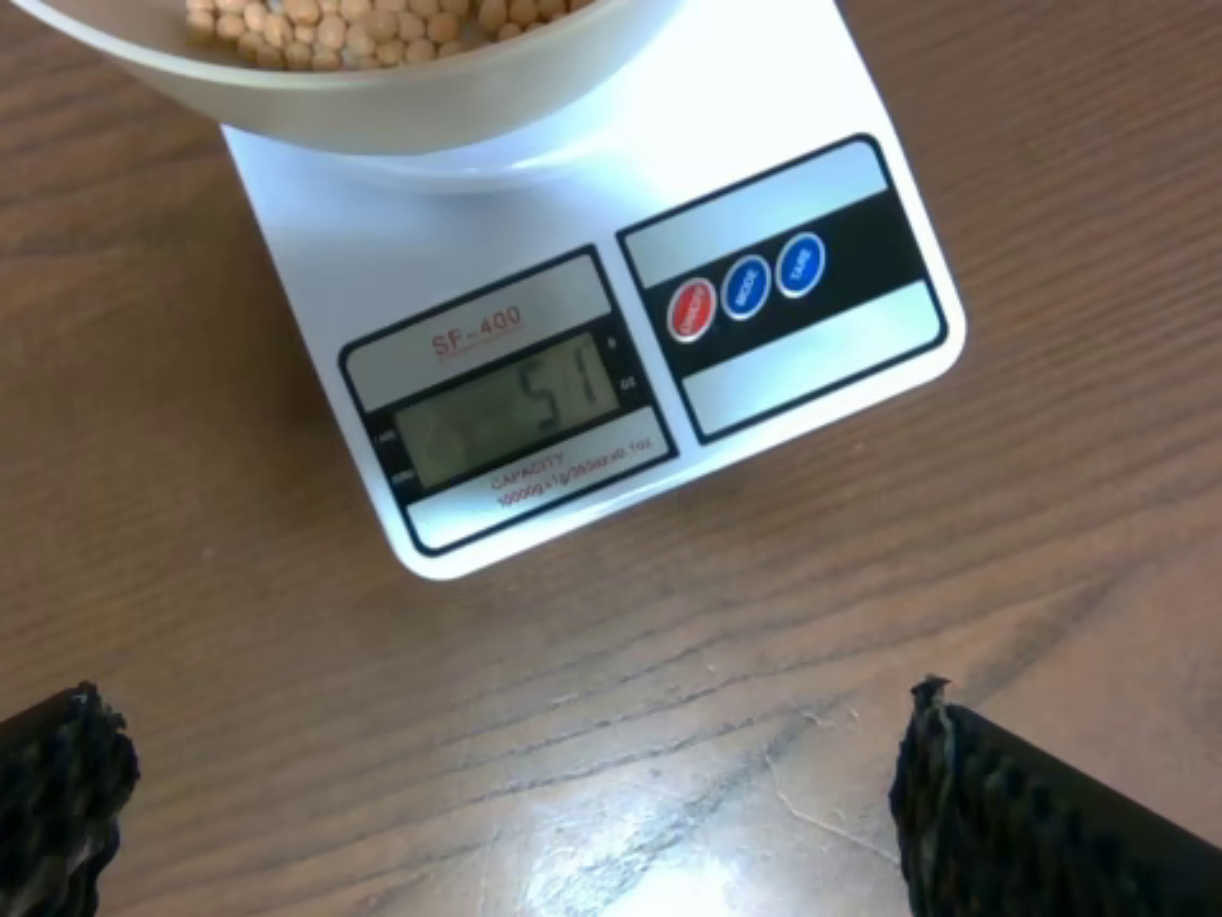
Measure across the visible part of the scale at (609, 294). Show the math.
True size ~ 15.0 cm
Edge pixels: (317, 364), (893, 133)
Size in pixels = sqrt((893 - 317)**2 + (364 - 133)**2) = 621 px
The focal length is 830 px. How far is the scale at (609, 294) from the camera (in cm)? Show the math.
Depth = focal length * true size / size in pixels = 830 * 15.0 / 621 = 20.0 cm
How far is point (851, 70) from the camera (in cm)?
19.9
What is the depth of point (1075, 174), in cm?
21.7
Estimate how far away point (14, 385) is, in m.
0.222
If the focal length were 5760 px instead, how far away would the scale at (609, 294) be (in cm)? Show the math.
Depth = focal length * true size / size in pixels = 5760 * 15.0 / 621 = 139.1 cm
